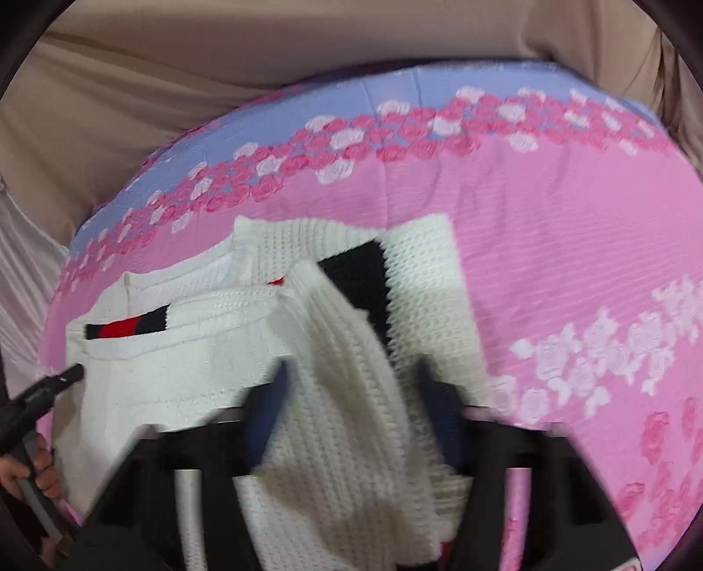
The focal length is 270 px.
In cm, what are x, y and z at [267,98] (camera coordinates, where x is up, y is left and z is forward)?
(37.3, 15.9, 39.5)

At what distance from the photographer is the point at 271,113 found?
35.2 centimetres

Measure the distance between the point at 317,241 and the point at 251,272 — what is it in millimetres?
55

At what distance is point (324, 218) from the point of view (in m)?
0.211

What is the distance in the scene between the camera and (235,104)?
39.5 cm

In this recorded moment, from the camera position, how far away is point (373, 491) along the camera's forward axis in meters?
0.108

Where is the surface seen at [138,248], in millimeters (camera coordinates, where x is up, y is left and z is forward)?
(67, 298, 289)

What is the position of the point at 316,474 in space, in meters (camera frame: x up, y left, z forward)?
(-0.089, 0.018, 0.116)

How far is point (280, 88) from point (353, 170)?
0.319 m

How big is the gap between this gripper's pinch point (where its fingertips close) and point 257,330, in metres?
0.072

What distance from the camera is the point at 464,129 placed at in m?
0.224

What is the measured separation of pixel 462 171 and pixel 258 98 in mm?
426

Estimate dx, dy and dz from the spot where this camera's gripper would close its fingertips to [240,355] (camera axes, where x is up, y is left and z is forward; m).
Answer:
(-0.001, 0.073, 0.034)

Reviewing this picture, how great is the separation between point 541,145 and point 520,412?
24.9 cm

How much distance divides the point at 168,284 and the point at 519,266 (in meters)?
0.299

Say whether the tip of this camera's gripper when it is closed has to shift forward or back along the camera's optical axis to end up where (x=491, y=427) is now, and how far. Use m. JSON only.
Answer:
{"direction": "back", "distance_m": 0.061}

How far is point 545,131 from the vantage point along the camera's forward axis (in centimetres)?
20.0

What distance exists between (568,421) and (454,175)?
0.652 feet

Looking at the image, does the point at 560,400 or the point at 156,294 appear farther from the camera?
the point at 156,294

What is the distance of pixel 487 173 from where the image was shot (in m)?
0.193

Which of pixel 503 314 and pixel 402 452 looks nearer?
pixel 402 452

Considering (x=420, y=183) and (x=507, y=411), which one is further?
(x=420, y=183)

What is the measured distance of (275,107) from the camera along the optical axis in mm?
361

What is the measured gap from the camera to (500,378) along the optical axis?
0.427 ft

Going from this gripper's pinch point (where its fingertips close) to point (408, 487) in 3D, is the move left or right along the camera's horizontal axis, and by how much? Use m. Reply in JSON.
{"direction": "right", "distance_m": 0.026}

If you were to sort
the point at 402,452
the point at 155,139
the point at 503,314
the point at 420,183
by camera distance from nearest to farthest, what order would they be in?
the point at 402,452 → the point at 503,314 → the point at 420,183 → the point at 155,139

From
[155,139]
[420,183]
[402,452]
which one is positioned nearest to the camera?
[402,452]
